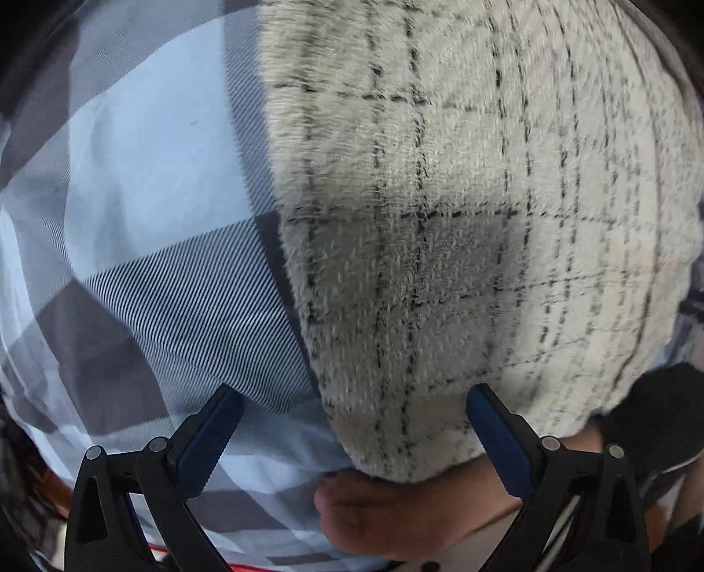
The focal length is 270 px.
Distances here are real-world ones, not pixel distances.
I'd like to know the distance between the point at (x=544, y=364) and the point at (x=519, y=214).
~7.0 cm
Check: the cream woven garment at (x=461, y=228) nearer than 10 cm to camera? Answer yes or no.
yes
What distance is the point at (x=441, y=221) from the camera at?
~6.8 cm
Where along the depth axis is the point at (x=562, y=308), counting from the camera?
~8.7 cm
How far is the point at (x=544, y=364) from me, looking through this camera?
~9.9 cm
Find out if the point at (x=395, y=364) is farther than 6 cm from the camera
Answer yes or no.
yes
